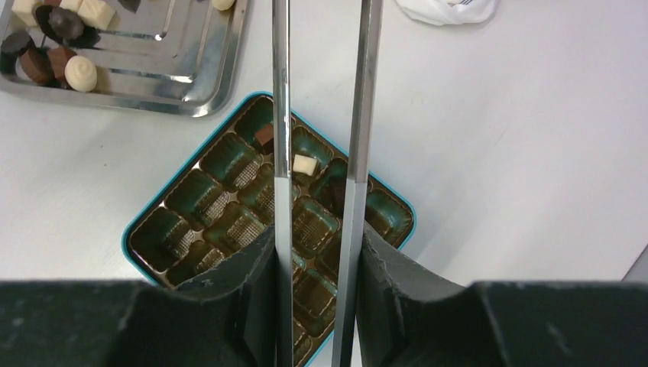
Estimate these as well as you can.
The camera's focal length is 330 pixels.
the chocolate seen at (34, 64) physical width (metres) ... 0.024
